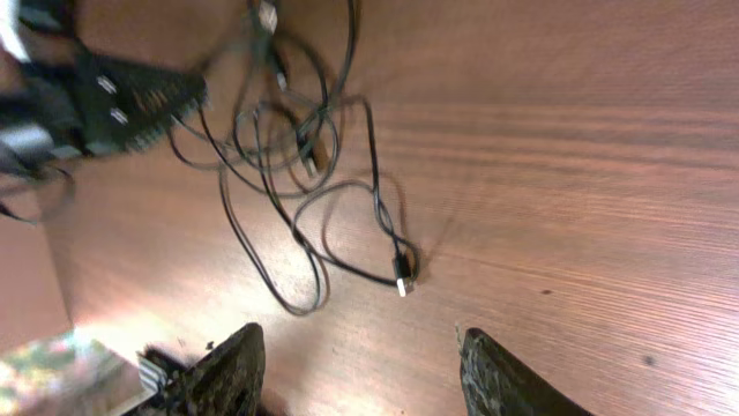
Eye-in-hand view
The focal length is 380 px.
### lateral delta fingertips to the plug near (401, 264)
Right by 26 millimeters

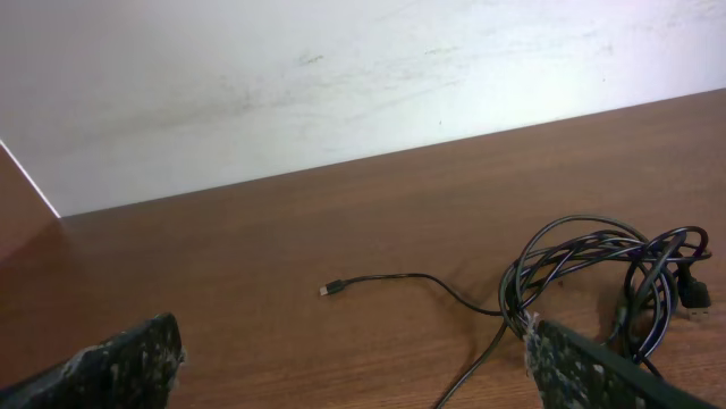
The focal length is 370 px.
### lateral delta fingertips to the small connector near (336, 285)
Left by 27 millimeters

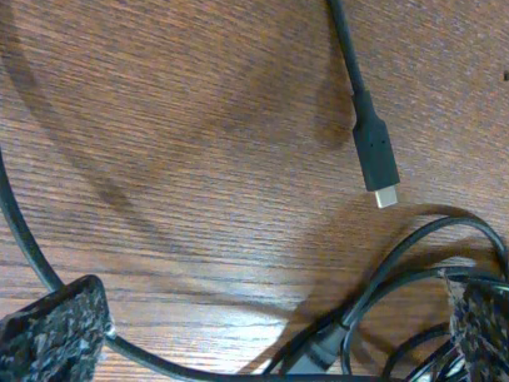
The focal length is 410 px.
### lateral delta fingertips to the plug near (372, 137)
Right by 31 millimeters

